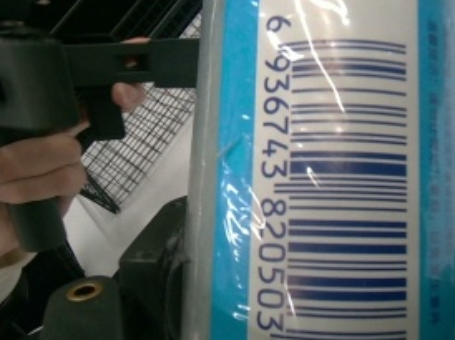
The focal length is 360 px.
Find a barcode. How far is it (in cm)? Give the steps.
Location: (334, 291)
Edges: (256, 202), (415, 202)
Size in pixels = 415 - 256 = 159 px
Real size ≈ 2.4 cm
Depth = focal length * real size / size in pixels = 360 * 2.4 / 159 = 5.4 cm
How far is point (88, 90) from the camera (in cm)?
18.3
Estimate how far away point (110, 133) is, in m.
0.200
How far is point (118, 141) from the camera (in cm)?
42.9
